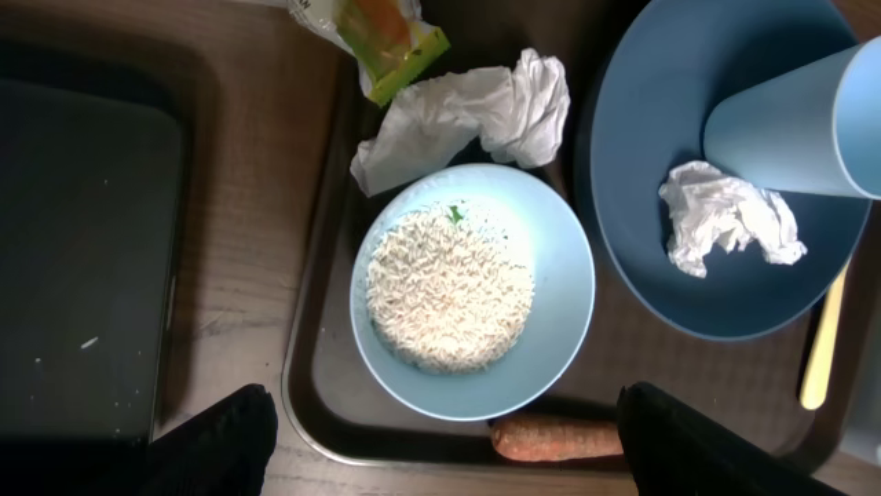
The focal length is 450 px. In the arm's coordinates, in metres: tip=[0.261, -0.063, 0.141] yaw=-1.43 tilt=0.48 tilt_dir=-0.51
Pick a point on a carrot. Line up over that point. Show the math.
Carrot: at (533, 438)
Where the gripper would land: (364, 299)
Error right in the picture ≈ 0.093 m
Error up in the picture ≈ -0.083 m
Picture right, in the arm's axes = (cos(yaw), sin(yaw)) = (cos(-1.43), sin(-1.43)) = (0.140, -0.990)
Picture up, in the arm's axes = (-sin(yaw), cos(yaw)) = (0.990, 0.140)
Move = error right × picture right + error up × picture up = 0.093 × (0.140, -0.990) + (-0.083) × (0.990, 0.140) = (-0.069, -0.104) m
New position = tip + move = (0.261, -0.063) + (-0.069, -0.104) = (0.192, -0.167) m
Distance to move = √((-0.069)² + (-0.104)²) = 0.125 m
Lined up before the move (within 0.02 m)? 0.125 ≥ 0.02, so no
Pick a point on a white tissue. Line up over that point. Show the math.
White tissue: at (726, 212)
Where the gripper would land: (364, 299)
Error right in the picture ≈ 0.203 m
Error up in the picture ≈ 0.043 m
Picture right, in the arm's axes = (cos(yaw), sin(yaw)) = (cos(-1.43), sin(-1.43)) = (0.140, -0.990)
Picture up, in the arm's axes = (-sin(yaw), cos(yaw)) = (0.990, 0.140)
Move = error right × picture right + error up × picture up = 0.203 × (0.140, -0.990) + 0.043 × (0.990, 0.140) = (0.071, -0.195) m
New position = tip + move = (0.261, -0.063) + (0.071, -0.195) = (0.332, -0.258) m
Distance to move = √(0.071² + (-0.195)²) = 0.208 m
Lined up before the move (within 0.02 m)? 0.208 ≥ 0.02, so no
